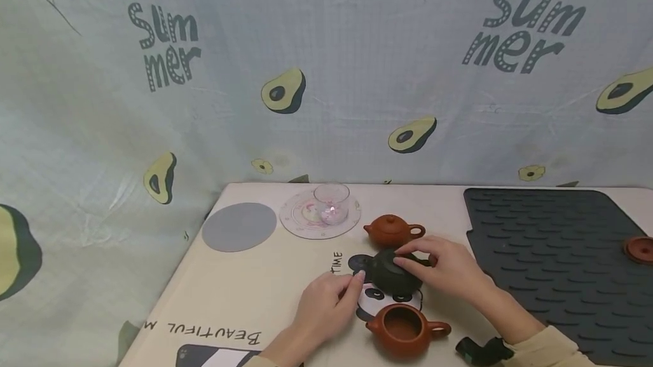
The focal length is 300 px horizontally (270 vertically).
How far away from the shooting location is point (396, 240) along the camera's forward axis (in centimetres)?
55.5

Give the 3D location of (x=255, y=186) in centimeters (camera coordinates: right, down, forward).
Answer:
(-17.1, 1.0, 73.9)

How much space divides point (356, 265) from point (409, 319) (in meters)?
0.130

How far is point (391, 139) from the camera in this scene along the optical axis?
63.8cm

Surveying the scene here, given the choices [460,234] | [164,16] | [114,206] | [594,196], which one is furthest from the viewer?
[594,196]

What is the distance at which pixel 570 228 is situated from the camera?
593mm

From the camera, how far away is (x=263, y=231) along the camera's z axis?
0.626 m

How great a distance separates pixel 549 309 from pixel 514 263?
9.4cm

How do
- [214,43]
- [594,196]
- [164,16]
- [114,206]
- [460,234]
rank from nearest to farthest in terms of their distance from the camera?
1. [114,206]
2. [164,16]
3. [214,43]
4. [460,234]
5. [594,196]

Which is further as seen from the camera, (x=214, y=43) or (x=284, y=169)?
(x=284, y=169)

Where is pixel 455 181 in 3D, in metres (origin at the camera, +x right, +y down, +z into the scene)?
(0.302, -0.004, 0.711)

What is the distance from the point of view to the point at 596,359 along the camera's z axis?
0.414m

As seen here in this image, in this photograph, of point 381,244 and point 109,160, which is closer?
point 109,160

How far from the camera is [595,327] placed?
44.0 cm

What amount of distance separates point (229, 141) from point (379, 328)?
0.514 meters

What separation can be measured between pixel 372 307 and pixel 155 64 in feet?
1.757

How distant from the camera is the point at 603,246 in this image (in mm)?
553

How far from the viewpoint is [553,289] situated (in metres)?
0.490

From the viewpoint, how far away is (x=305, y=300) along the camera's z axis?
0.452m

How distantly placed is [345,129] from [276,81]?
0.549 ft

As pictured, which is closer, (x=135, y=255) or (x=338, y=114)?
(x=135, y=255)

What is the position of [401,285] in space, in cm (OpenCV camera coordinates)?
(12.4, 18.8, 49.5)

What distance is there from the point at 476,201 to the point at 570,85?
288mm
